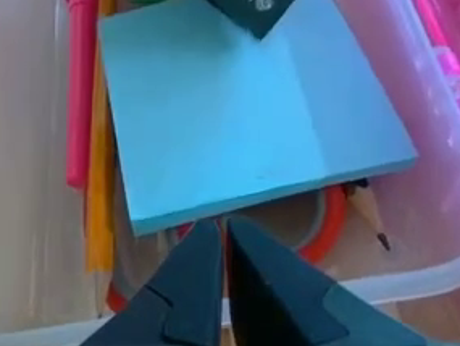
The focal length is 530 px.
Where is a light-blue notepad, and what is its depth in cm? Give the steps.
Pixel: (257, 122)
Opposite edges: (115, 127), (367, 63)
Size in pixels = √((367 − 115)² + (127 − 63)²) = 260 px
Actual size ≈ 7.7 cm
Depth = focal length × actual size / size in pixels = 530 × 7.7 / 260 = 15.7 cm
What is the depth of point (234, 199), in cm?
14.0
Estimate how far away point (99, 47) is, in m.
0.181
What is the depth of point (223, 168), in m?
0.144
